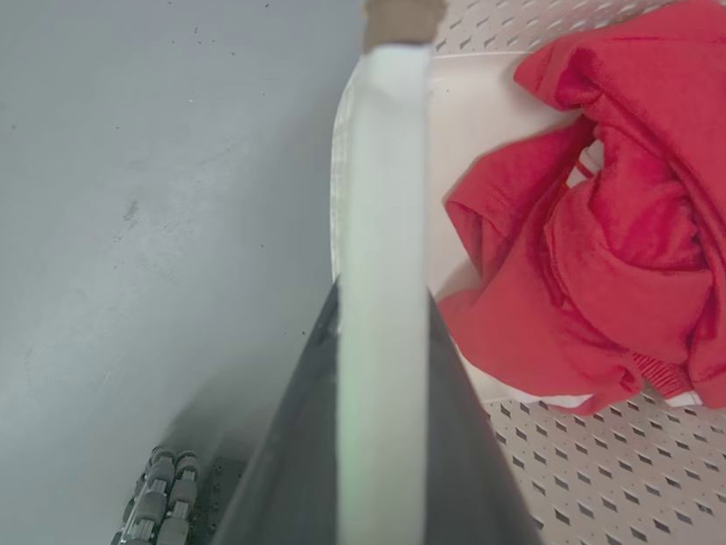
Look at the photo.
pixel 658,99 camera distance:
18 cm
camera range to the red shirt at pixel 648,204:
19 cm
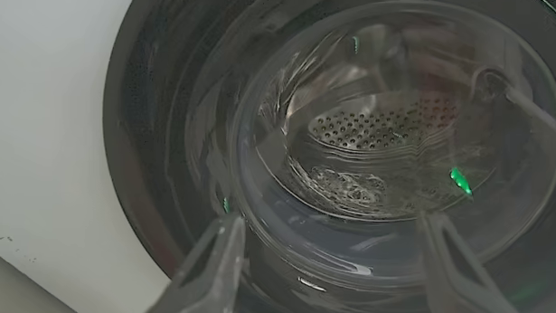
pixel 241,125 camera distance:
42 cm
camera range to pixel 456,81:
39 cm
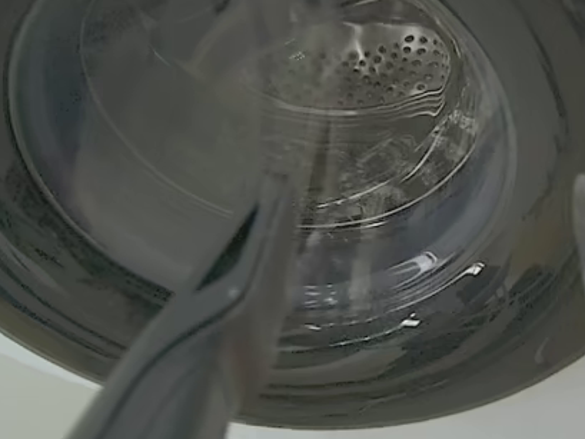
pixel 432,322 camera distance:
51 cm
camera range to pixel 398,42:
43 cm
